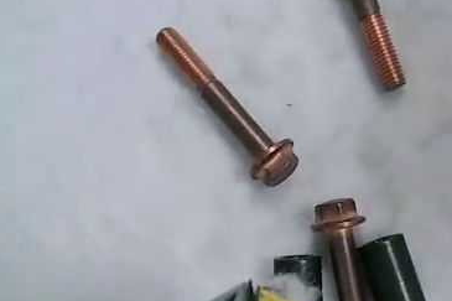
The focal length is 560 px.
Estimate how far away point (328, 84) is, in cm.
22.0
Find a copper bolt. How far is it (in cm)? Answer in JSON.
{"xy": [275, 164], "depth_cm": 20.7}
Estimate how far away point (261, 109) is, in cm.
22.3
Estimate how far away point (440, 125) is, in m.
0.213
